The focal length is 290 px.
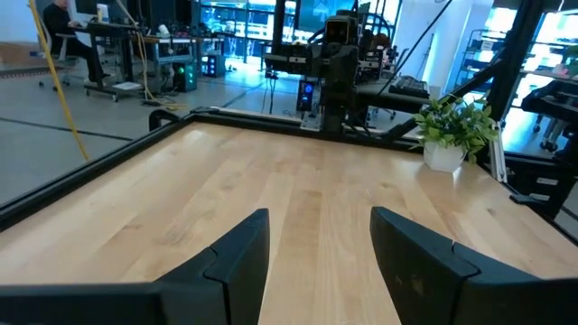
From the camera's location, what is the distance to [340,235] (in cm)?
38.2

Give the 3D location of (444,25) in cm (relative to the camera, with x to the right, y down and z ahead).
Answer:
(211.9, -193.3, 400.3)

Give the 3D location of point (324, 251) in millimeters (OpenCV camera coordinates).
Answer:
(40, 102, 349)

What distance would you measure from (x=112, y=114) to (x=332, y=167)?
3742 millimetres

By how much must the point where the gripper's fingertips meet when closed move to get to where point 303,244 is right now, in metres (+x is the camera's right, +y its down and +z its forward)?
(0.005, 0.077, 0.248)

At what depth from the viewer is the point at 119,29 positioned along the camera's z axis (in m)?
3.801

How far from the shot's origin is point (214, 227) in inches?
14.46

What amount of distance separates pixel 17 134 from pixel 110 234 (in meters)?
3.296

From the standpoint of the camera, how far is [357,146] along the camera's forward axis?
72.4cm

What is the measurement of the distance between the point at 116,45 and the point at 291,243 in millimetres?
4985

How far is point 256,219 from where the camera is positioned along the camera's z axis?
9.4 cm

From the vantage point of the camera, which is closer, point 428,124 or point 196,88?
point 428,124

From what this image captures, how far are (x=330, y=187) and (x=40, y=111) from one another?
413.5 cm

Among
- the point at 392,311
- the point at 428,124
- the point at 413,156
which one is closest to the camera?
the point at 392,311

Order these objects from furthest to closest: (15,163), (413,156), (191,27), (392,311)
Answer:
(191,27) > (15,163) > (413,156) > (392,311)

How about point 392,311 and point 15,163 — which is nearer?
point 392,311

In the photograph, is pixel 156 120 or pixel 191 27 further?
pixel 191 27

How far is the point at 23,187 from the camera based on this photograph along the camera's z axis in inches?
75.49

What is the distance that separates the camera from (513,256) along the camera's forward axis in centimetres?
37.8

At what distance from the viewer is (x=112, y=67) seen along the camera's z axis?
4.497 metres

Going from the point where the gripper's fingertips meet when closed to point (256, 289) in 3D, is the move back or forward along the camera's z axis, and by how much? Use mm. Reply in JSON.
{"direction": "back", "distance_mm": 28}

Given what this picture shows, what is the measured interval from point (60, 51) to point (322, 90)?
4652 mm

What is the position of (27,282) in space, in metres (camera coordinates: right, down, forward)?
(-0.239, 0.106, 0.263)

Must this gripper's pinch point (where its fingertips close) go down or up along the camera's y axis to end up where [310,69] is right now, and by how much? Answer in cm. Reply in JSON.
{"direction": "up", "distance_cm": 19.5}

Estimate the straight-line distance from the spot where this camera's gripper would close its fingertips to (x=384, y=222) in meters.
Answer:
0.026

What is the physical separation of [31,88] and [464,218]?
551.6cm

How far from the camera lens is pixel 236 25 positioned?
14.814 ft
